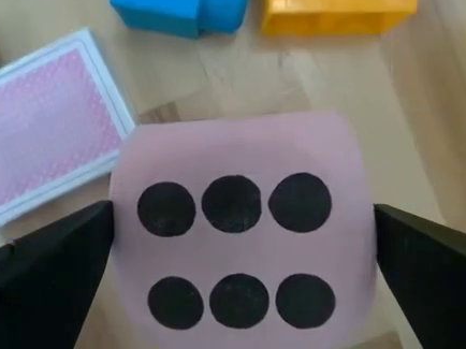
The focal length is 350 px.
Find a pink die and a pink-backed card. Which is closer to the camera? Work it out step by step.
Pink die: at (245, 245), depth ≈ 10.2 cm
Pink-backed card: at (28, 130), depth ≈ 16.0 cm
Compare the depths: 10.2 < 16.0
Closer: pink die
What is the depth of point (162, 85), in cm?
17.8
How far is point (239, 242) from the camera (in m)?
0.102
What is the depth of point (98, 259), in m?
0.095
